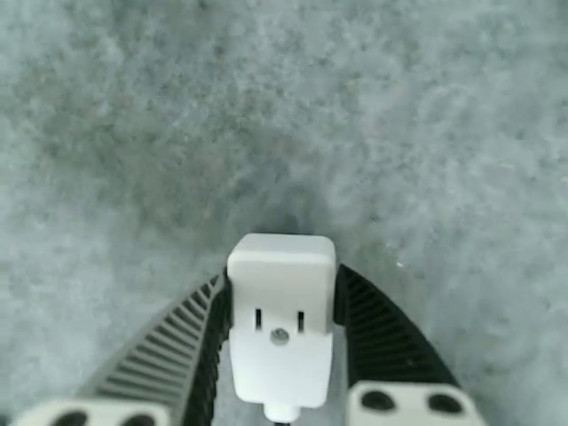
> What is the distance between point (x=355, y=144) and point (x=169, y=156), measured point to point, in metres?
0.058 metres.
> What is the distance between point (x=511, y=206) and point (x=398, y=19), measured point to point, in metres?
0.070 metres.
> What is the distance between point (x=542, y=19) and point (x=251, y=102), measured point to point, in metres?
0.081 metres.
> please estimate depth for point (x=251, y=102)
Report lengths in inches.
4.7 inches.
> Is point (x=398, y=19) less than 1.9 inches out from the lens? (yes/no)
No.
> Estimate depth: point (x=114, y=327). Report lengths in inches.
6.2 inches.
